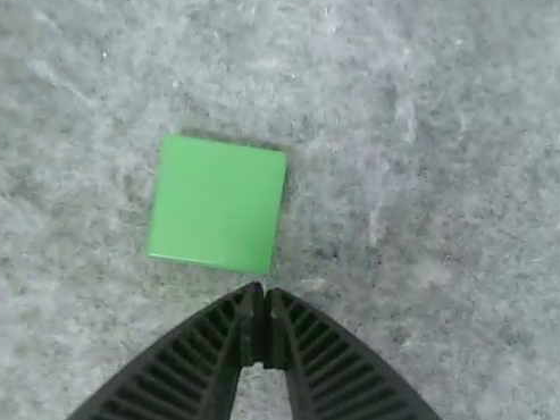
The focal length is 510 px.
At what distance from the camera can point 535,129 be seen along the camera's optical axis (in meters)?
0.16

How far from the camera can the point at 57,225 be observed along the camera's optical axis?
0.480ft

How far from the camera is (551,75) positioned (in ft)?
0.54

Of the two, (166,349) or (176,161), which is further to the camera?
(176,161)

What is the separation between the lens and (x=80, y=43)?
5.86 inches

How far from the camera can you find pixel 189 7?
0.15 metres

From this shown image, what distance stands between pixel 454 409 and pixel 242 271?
7.9 centimetres

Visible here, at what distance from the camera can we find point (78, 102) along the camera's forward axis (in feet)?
0.48

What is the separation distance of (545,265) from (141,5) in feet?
0.48

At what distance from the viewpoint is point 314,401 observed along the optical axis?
0.296ft

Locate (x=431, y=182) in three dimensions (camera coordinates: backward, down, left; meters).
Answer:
(-0.160, -0.009, -0.047)

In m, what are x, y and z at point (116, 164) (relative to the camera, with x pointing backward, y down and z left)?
(-0.149, -0.013, 0.047)

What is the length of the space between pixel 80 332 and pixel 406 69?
0.12 metres

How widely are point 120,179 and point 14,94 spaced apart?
3.7cm

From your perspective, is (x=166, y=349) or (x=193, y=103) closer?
(x=166, y=349)

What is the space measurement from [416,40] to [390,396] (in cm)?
11.3

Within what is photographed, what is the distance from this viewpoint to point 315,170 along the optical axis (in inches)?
6.12

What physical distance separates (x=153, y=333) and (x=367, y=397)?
0.255 feet

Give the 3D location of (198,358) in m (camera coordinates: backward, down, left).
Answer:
(-0.102, 0.029, 0.016)

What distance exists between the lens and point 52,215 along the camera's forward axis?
0.15m
